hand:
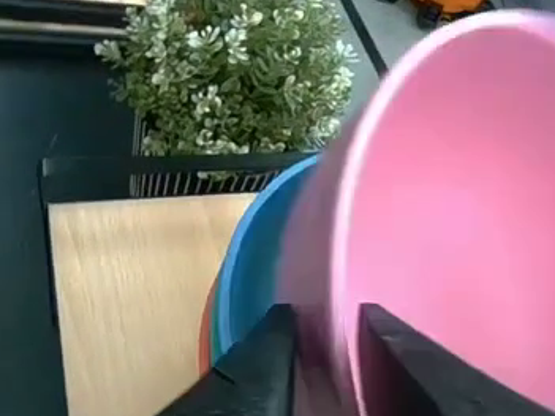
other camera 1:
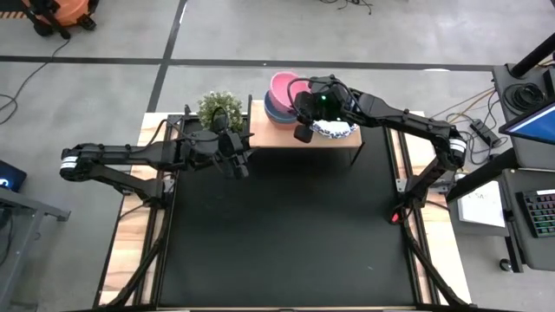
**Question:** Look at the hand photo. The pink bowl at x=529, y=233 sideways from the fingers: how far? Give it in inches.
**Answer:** Right 2.7 inches.

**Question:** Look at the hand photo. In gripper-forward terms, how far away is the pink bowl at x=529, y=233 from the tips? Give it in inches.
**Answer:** Approximately 2.5 inches.

